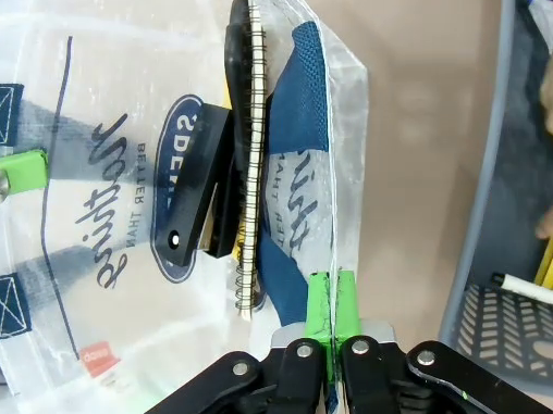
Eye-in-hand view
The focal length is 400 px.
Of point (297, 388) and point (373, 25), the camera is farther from point (373, 25).
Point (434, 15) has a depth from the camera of 29 cm.
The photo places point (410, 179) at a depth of 32 cm.
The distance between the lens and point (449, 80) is 29 cm.
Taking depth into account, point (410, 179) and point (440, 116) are 6 cm apart.
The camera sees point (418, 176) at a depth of 31 cm.
